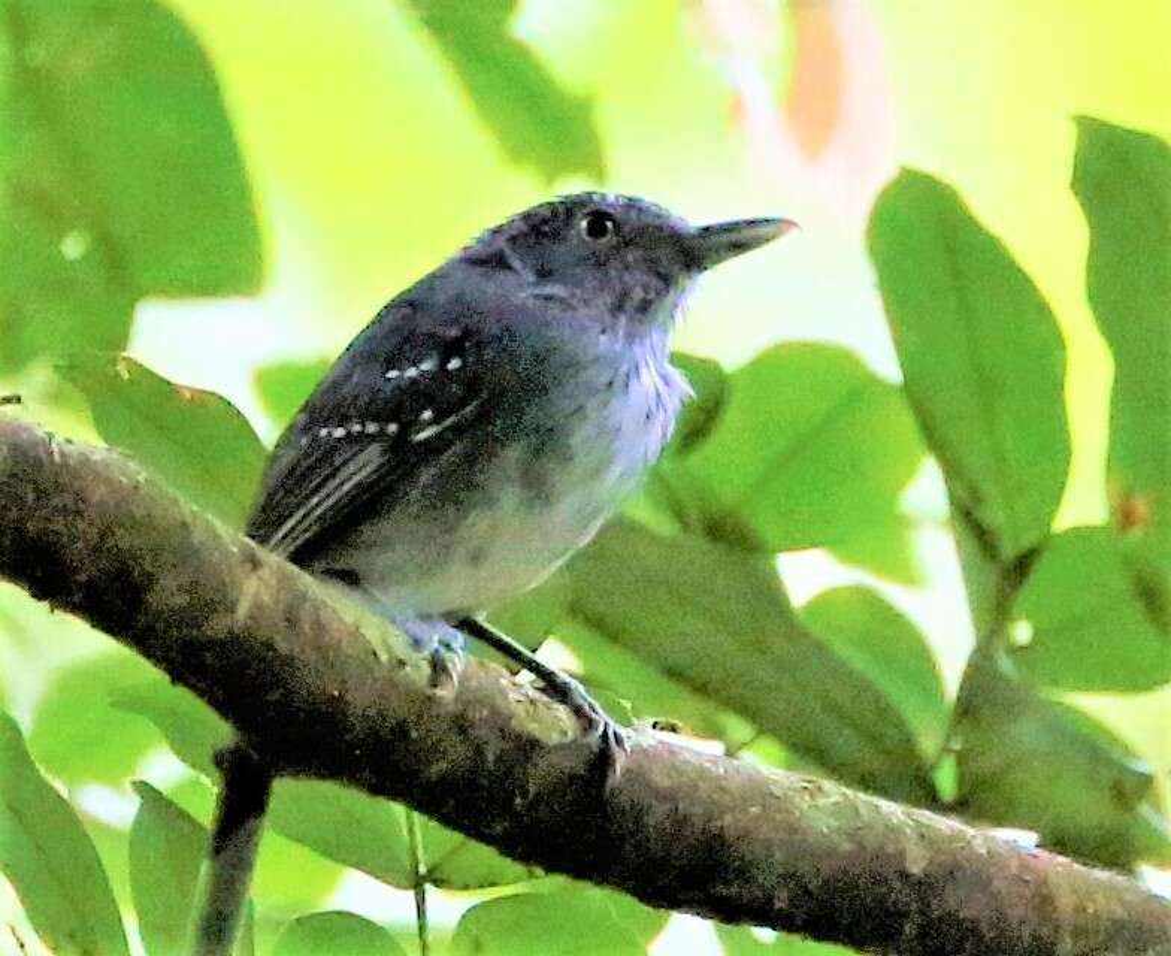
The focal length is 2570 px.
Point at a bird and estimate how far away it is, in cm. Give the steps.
Position in the image: (493, 421)
Edges: (354, 596), (668, 211)
Apparent size = sqrt((668 - 354)^2 + (596 - 211)^2) = 497 px
Actual size ≈ 8.6 cm
Distance from the camera = focal length * actual size / apparent size = 2570 * 8.6 / 497 = 44.5 cm
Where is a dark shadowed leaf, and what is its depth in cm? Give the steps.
Position in the image: (1132, 311)
Edges: (1119, 127), (1168, 566)
Apparent size = sqrt((1168 - 1119)^2 + (566 - 127)^2) = 442 px
Actual size ≈ 7.5 cm
Distance from the camera = focal length * actual size / apparent size = 2570 * 7.5 / 442 = 43.6 cm
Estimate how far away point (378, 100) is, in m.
0.535
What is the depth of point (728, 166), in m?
0.552
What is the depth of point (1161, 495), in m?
0.429
